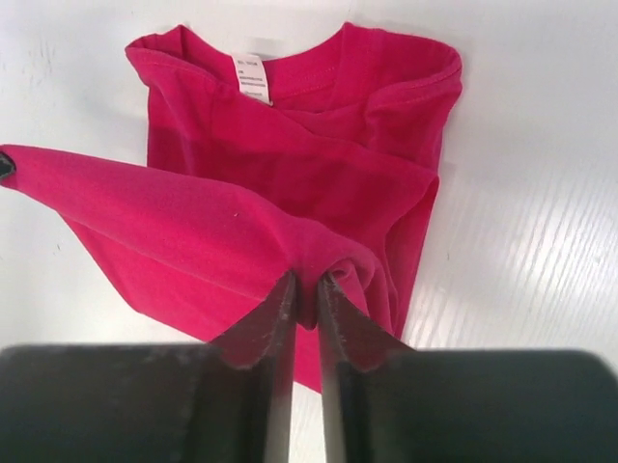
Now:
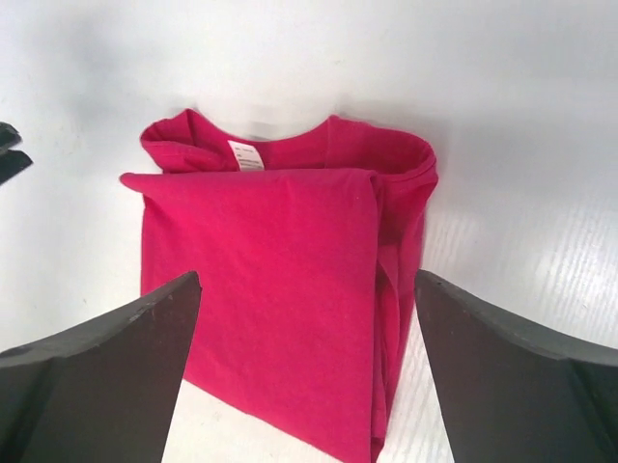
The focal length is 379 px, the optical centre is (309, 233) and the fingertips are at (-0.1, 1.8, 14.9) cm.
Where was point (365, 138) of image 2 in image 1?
[382, 46]
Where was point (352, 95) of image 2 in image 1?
[369, 1]
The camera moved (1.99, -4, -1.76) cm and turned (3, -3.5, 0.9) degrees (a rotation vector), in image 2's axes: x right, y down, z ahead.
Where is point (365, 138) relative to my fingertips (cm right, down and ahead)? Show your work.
Same point in image 1: (382, 46)
Lens distortion: small
Without the rotation = (382, 46) rotated by (-3, 3.5, -0.9) degrees = (401, 67)
Disparity in y = 67 - 138 = -71 px
Pixels from centre = 67 - 233 = -166 px
Depth = (focal length · move down - pixels from centre · move ahead) / disparity = (379 · (-4) - (-166) · (-1.76)) / (-71) = (-1516 - 292.16) / (-71) = -1808.16 / (-71) = 25.5 cm
Right of the camera = (x - centre x) · depth / focal length = (365 - 309) · 25.5 / 379 = 3.8 cm
Down from the camera = (y - centre y) · depth / focal length = (138 - 233) · 25.5 / 379 = -6.4 cm
Offset = (right, down, depth) - fingertips = (3.8, -6.4, 25.5) - (-0.1, 1.8, 14.9) = (3.9, -8.2, 10.6) cm
Is that point where the fingertips would close? no
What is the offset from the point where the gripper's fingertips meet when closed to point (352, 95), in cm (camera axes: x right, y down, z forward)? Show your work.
Same point in image 1: (369, 1)
Lens distortion: small
Without the rotation = (369, 1) rotated by (-3, 3.5, -0.9) degrees = (387, 24)
Disparity in y = 24 - 95 = -71 px
Pixels from centre = 24 - 233 = -209 px
Depth = (focal length · move down - pixels from centre · move ahead) / disparity = (379 · (-4) - (-209) · (-1.76)) / (-71) = (-1516 - 367.84) / (-71) = -1883.84 / (-71) = 26.5 cm
Right of the camera = (x - centre x) · depth / focal length = (352 - 309) · 26.5 / 379 = 3.0 cm
Down from the camera = (y - centre y) · depth / focal length = (95 - 233) · 26.5 / 379 = -9.6 cm
Offset = (right, down, depth) - fingertips = (3.0, -9.6, 26.5) - (-0.1, 1.8, 14.9) = (3.1, -11.4, 11.6) cm
Is that point where the fingertips would close? no
